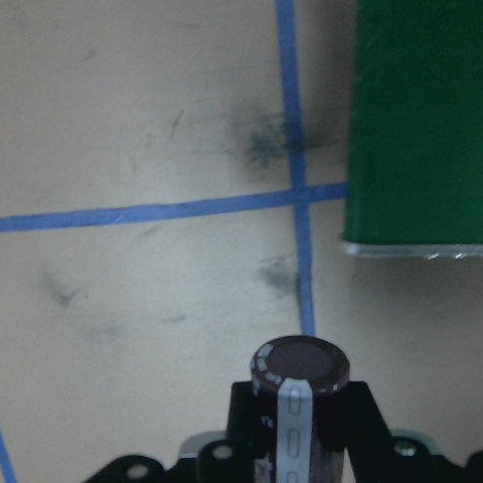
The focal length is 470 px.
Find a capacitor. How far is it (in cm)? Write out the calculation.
Location: (298, 371)
Endpoints: (257, 409), (346, 409)
Size in pixels = 346 − 257 = 89 px
Physical size ≈ 2.6 cm
Distance from the camera = focal length × physical size ÷ size in pixels = 470 × 2.6 ÷ 89 = 13.7 cm
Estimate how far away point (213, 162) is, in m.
0.286
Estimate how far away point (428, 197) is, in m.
0.217
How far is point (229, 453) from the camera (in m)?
0.112
